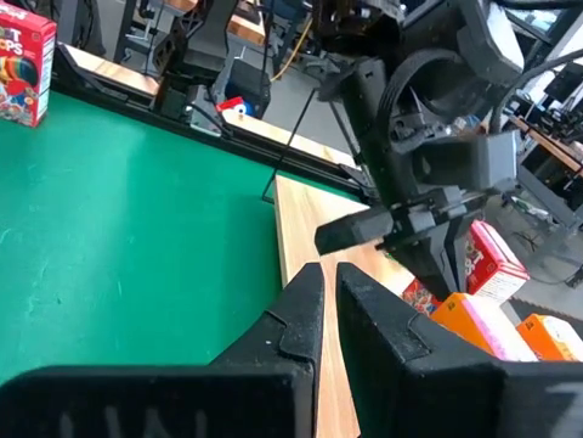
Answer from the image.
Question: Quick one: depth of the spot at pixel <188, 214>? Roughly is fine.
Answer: Approx. 48 centimetres.

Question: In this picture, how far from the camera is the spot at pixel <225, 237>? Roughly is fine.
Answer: Approx. 48 centimetres.

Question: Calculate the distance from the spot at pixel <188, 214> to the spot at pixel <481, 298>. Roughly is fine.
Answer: Approx. 34 centimetres.

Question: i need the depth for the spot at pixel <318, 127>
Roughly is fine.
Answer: Approx. 336 centimetres.

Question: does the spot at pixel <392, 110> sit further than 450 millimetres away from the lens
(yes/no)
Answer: No.

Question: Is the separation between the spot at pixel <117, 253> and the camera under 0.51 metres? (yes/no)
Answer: Yes.

